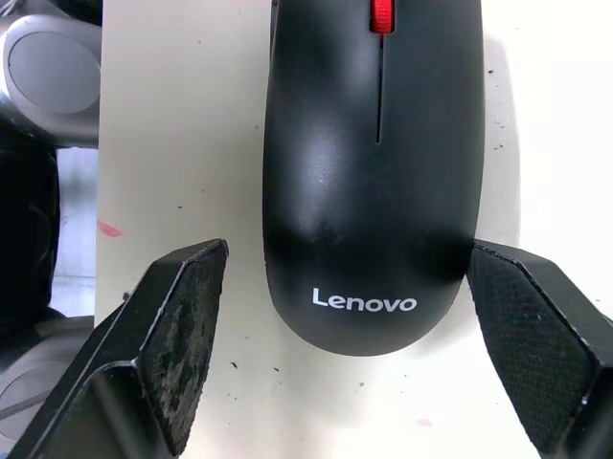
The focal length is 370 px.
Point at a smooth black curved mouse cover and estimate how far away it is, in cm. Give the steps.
Location: (374, 141)
Edge pixels: (373, 32), (373, 354)
Apparent size = 354 - 32 = 322 px
Physical size: about 8.2 cm
Depth = focal length * physical size / apparent size = 370 * 8.2 / 322 = 9.4 cm
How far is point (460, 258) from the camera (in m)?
0.10
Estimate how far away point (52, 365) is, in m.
0.26
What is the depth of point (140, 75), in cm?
13.4
